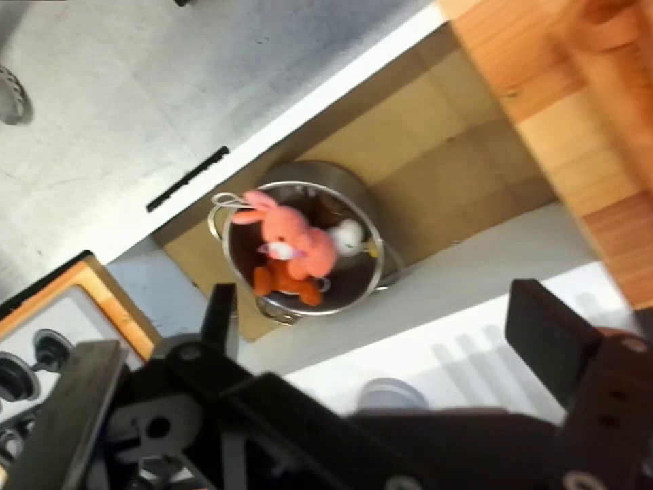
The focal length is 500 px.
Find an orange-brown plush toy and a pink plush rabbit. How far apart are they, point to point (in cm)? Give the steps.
Orange-brown plush toy: at (273, 280), depth ~ 40.9 cm
Pink plush rabbit: at (300, 246), depth ~ 37.3 cm
Difference in the image plane ~ 3.5 cm
Depth difference = 40.9 - 37.3 = 3.6 cm
Distance = sqrt(difference in the image plane**2 + depth difference**2) = sqrt(3.5**2 + 3.6**2) = 5.0 cm
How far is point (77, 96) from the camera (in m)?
1.033
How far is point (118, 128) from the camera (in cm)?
103.9
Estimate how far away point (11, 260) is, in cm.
136.1
